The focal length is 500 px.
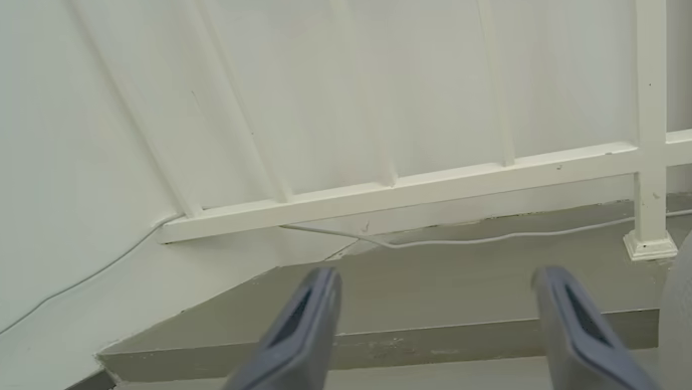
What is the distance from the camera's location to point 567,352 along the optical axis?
0.075 metres

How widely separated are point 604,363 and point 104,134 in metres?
0.949

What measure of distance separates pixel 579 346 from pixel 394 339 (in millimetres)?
707

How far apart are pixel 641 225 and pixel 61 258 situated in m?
0.966

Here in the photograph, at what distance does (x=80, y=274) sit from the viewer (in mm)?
927

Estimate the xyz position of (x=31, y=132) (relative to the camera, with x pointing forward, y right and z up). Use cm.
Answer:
(85.6, -49.3, 9.7)

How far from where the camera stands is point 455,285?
2.623ft

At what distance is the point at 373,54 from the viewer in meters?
0.938

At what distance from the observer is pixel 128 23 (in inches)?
34.66

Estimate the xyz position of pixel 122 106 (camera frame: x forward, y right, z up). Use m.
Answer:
(0.904, -0.373, 0.148)

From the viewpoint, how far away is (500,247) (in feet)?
2.810

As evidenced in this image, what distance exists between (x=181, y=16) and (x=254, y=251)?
0.461 metres

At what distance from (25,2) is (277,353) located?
925mm

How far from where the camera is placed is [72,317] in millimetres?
935

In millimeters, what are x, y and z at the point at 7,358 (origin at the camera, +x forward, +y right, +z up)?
(903, -585, -286)

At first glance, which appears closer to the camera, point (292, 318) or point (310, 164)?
point (292, 318)

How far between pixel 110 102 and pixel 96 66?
58mm

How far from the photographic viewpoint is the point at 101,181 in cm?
91.3

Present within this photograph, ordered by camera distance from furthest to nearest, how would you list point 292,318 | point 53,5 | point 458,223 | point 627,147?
1. point 458,223
2. point 53,5
3. point 627,147
4. point 292,318

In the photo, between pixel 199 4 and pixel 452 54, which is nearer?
pixel 199 4

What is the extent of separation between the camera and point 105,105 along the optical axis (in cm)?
89.4

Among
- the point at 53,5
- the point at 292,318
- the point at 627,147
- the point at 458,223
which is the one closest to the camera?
the point at 292,318
